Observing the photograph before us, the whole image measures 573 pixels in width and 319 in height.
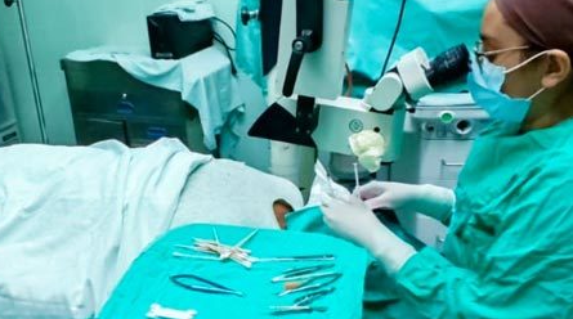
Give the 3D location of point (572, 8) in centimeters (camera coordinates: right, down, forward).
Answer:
(39, -21, 88)

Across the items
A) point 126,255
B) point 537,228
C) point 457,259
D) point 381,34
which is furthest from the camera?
point 381,34

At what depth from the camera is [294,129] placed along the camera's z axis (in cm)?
117

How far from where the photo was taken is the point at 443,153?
2064 mm

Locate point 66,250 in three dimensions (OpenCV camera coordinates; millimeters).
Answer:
(-535, 220, 1345)

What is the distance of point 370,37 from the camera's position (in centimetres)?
212

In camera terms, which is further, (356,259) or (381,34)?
(381,34)

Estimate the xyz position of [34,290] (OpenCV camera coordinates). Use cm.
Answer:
(-56, 29, 122)

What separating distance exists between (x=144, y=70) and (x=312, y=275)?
1.94m

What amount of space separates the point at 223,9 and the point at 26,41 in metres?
1.07

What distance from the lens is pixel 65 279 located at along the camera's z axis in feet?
4.06

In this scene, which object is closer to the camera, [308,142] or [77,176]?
[308,142]

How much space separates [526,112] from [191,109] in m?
1.97

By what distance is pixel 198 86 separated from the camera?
8.56ft

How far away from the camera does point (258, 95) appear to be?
307cm

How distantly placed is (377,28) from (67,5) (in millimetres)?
1880

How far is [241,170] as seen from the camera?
1.69 meters

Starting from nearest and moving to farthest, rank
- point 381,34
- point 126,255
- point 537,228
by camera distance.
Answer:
1. point 537,228
2. point 126,255
3. point 381,34

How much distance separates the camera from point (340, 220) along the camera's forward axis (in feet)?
3.55

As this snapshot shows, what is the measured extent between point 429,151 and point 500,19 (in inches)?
44.7

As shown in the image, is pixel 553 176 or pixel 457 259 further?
pixel 457 259

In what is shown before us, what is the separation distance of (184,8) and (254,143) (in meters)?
0.81

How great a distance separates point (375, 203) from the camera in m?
1.25
